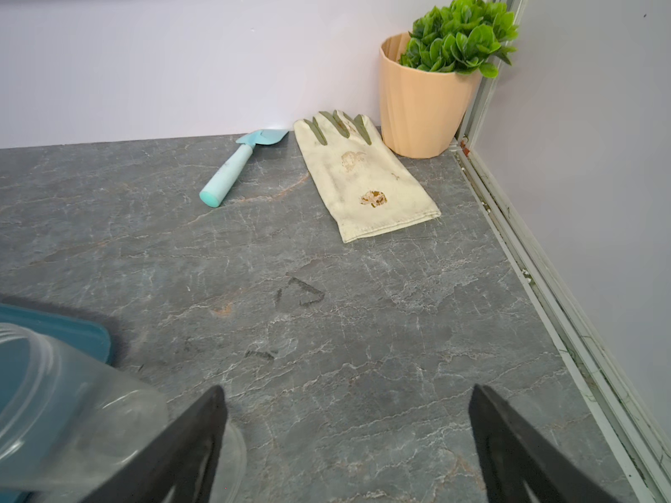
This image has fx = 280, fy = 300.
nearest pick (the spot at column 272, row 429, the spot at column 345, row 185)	The spot at column 272, row 429.
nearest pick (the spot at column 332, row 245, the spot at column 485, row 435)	The spot at column 485, row 435.
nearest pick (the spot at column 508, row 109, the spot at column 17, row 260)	The spot at column 17, row 260.
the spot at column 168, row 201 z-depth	38.4 cm.
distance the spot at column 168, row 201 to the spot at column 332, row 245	23.1 cm.
